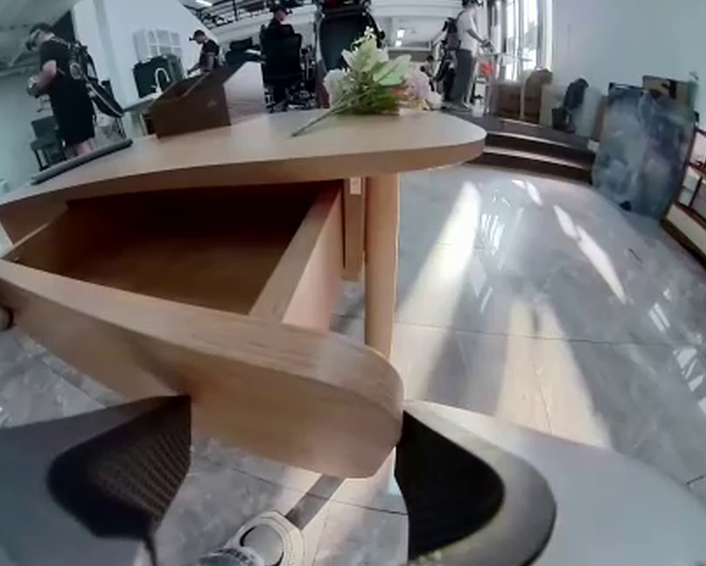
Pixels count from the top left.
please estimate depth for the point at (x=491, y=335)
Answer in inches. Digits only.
24.4

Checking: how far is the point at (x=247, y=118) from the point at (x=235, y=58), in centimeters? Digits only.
340.8

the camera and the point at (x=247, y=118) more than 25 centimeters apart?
yes

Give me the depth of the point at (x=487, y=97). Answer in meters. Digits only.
2.903

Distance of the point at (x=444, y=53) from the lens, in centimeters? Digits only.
281.9

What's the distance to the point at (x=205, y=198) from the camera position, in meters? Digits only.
0.326

